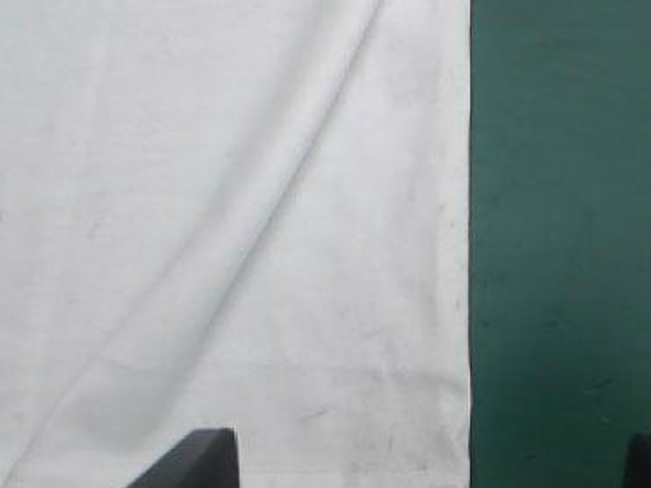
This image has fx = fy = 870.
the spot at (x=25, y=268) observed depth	0.30m.
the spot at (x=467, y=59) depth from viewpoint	0.27m.
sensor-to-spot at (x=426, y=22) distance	0.27m.
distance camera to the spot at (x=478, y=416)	0.26m.
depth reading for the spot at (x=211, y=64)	0.29m.
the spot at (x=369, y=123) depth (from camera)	0.28m.
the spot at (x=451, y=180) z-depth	0.26m.
